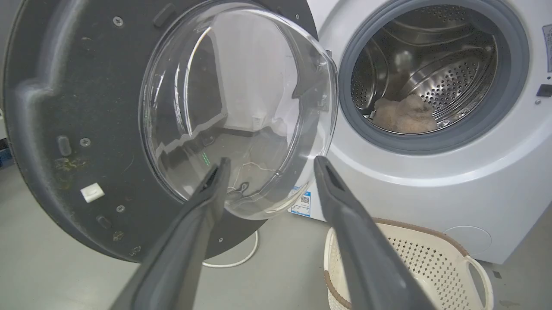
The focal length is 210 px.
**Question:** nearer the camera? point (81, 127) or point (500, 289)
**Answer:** That would be point (81, 127).

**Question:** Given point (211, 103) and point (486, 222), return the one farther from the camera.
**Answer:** Point (486, 222) is further.

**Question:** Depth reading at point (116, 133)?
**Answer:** 19.9cm or so.

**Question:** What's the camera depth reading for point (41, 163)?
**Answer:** I'd say 16.4cm.

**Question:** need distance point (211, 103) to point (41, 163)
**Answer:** ~15.6cm

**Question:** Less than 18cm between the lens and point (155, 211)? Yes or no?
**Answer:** no

